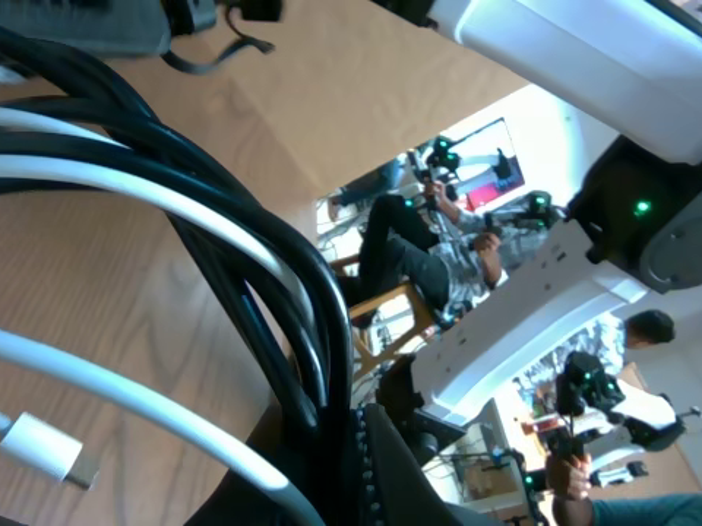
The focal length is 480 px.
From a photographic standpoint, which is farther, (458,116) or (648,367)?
(648,367)

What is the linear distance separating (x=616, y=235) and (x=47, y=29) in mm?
318

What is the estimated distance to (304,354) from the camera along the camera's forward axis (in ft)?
0.276

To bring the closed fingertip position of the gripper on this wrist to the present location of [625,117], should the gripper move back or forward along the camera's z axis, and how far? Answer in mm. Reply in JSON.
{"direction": "forward", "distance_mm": 173}

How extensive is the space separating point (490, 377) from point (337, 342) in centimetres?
34.2

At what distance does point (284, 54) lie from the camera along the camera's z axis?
2.512 ft

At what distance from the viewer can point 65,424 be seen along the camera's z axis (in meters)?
0.280

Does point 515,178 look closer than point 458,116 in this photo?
No

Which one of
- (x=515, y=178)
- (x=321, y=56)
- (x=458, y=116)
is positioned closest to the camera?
(x=321, y=56)

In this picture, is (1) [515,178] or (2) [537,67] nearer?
(2) [537,67]

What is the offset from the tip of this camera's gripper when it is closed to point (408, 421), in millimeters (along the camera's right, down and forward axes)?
(57, 108, 331)

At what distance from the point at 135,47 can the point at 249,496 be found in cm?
13.4

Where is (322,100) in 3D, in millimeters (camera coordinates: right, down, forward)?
(-50, -283, 822)

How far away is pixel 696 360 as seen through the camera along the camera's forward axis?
3.876 m

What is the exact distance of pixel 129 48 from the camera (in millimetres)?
138

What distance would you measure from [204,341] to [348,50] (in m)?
0.546

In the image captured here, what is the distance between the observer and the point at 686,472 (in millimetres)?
3516

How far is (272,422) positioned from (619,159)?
32.4cm

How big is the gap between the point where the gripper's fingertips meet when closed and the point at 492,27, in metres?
0.220

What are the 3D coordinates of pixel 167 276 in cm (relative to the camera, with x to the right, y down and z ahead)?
(-16.8, 1.3, 42.6)

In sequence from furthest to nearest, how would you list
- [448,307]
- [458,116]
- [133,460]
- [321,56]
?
[448,307]
[458,116]
[321,56]
[133,460]

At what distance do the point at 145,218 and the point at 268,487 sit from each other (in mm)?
418

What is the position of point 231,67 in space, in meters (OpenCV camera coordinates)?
(-0.197, -0.321, 0.771)

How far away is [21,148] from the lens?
0.065 metres

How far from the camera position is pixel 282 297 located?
3.20 inches

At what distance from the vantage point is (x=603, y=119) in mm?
272

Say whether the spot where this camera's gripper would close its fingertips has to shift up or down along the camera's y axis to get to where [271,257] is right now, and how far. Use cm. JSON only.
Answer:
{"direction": "up", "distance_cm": 3.5}
